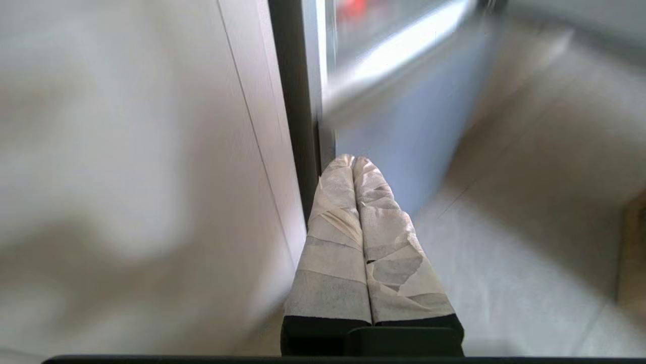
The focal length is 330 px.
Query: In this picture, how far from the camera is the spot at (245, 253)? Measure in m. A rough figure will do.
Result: 0.76
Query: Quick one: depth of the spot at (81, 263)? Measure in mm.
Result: 463
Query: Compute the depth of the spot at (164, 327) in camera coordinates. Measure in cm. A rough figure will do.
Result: 72
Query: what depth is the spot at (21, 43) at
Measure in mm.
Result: 276
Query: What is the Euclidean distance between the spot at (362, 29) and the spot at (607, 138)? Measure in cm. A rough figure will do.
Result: 169
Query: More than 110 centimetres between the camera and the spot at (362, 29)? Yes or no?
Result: no
